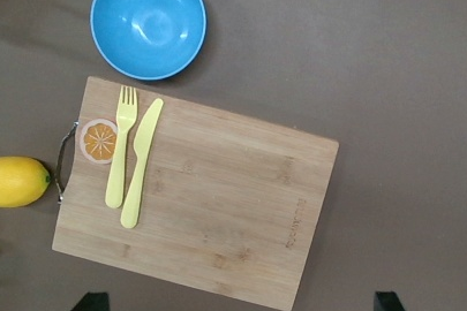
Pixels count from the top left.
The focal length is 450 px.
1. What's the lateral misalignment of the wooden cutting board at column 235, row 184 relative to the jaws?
36 millimetres to the left.
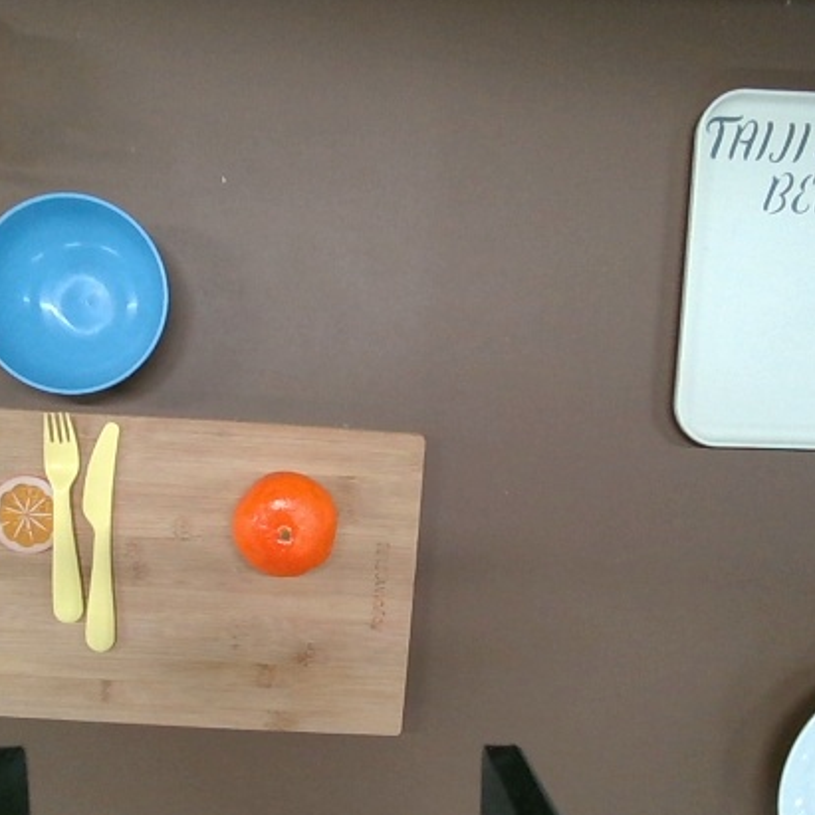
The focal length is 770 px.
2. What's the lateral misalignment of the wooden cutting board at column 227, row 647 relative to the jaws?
51 millimetres to the left.
